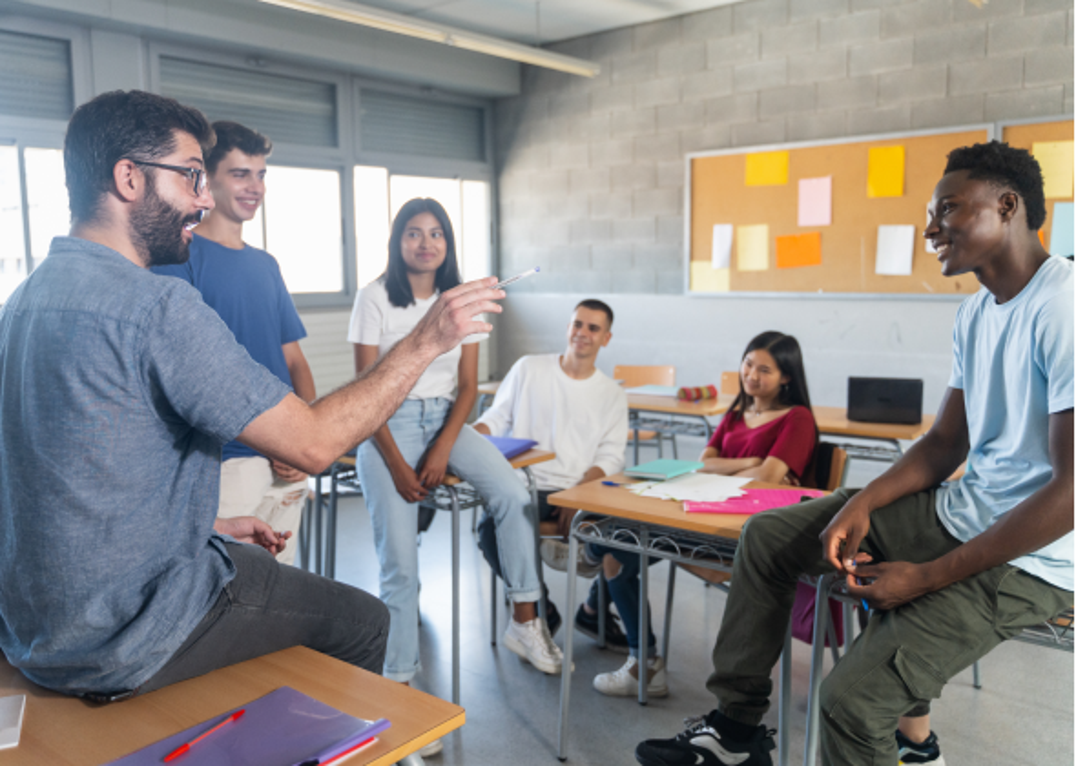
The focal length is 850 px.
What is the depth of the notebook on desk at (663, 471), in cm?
230.9
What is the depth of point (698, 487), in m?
2.131
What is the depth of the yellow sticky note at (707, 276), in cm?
565.2
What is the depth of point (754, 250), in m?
5.402
